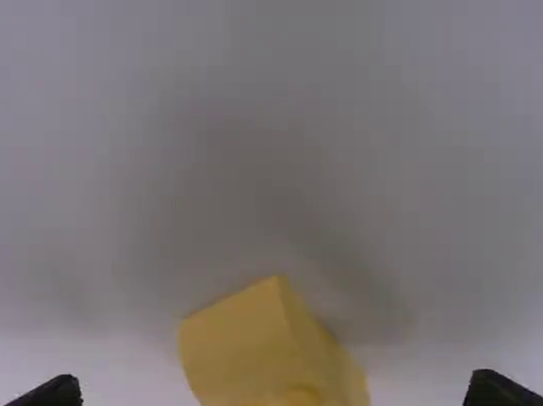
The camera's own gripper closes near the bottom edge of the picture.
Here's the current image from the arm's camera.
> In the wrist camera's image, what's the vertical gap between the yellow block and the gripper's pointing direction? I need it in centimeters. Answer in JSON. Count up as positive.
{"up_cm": 0.8}
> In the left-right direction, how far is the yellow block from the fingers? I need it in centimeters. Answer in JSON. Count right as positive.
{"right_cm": -0.2}
